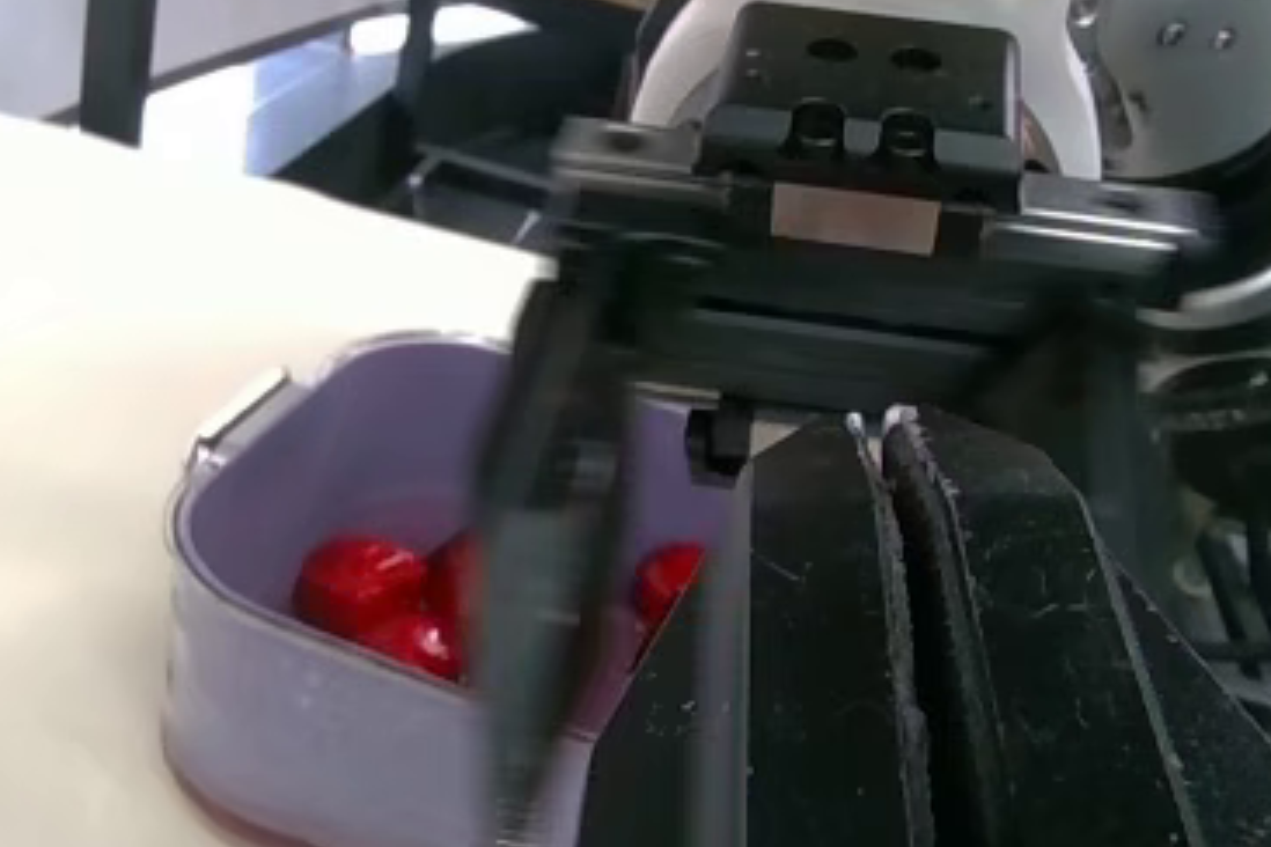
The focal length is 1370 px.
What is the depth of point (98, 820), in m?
0.309
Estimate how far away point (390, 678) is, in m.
0.276
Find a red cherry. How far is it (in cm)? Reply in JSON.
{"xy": [355, 581], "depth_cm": 35.1}
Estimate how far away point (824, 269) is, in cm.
15.4
